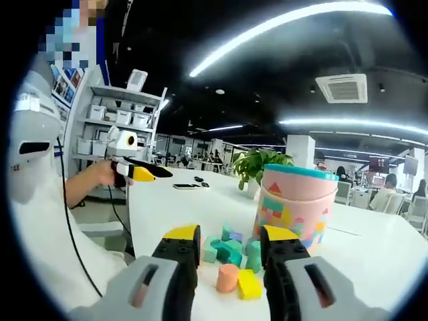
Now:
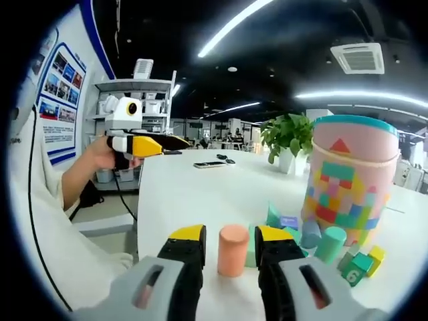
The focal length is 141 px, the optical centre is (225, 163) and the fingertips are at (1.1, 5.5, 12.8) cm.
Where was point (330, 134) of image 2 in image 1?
[269, 178]
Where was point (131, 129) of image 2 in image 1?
[129, 156]
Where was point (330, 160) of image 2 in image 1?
[268, 197]
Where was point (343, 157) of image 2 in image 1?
[276, 196]
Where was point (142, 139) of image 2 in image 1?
[141, 169]
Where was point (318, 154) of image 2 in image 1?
[262, 191]
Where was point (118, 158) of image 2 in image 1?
[118, 178]
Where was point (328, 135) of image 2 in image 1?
[268, 179]
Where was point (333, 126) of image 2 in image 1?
[272, 172]
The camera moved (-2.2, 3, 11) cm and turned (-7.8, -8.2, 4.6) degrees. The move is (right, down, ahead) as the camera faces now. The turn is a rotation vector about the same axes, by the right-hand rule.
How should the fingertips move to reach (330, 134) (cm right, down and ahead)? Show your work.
Match in image 1: (269, 178)
Lens distortion: too large to triangulate
Depth by eye ≈ 17.1 cm
Right of the camera ≈ 16.3 cm
Down from the camera ≈ -4.6 cm
Offset = (right, down, depth) - fingertips = (16.3, -4.6, 17.1) - (1.1, 5.5, 12.8) = (15.2, -10.1, 4.3) cm
Between the fingers? no
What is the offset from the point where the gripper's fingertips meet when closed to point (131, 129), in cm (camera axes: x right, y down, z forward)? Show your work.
Match in image 1: (129, 156)
Lens distortion: too large to triangulate
Depth by eye ≈ 22.5 cm
Right of the camera ≈ -18.4 cm
Down from the camera ≈ -6.7 cm
Offset = (right, down, depth) - fingertips = (-18.4, -6.7, 22.5) - (1.1, 5.5, 12.8) = (-19.5, -12.2, 9.7) cm
Between the fingers? no
